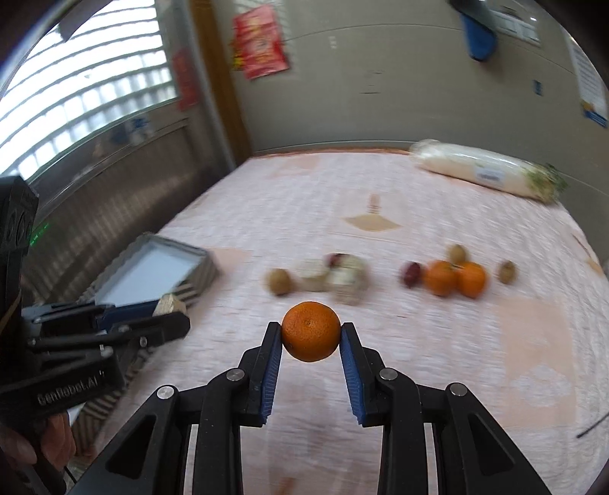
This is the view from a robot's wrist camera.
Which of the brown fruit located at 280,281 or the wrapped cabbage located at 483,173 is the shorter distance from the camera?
The brown fruit.
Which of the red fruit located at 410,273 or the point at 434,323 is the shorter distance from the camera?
The point at 434,323.
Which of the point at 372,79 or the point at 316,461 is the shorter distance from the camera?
The point at 316,461.
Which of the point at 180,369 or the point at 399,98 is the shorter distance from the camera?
The point at 180,369.
